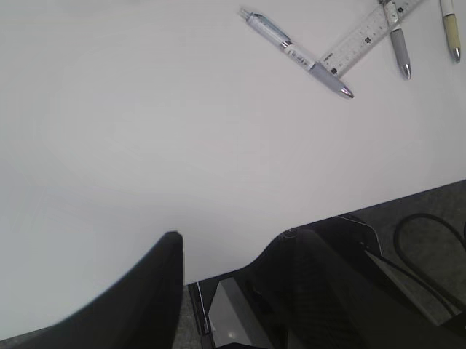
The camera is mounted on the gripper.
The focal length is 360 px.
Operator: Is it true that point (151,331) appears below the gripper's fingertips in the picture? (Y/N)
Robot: Y
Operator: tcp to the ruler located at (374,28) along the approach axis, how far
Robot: approximately 31.8 centimeters
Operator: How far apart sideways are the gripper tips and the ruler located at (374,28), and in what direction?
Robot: right by 14.8 centimeters
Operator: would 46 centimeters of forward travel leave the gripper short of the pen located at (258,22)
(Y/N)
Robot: N
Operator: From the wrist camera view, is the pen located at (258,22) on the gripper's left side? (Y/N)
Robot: N
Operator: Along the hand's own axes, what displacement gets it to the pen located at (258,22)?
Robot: right by 2.1 centimeters / up by 7.5 centimeters / forward by 29.5 centimeters
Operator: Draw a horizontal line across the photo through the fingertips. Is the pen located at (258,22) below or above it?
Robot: above
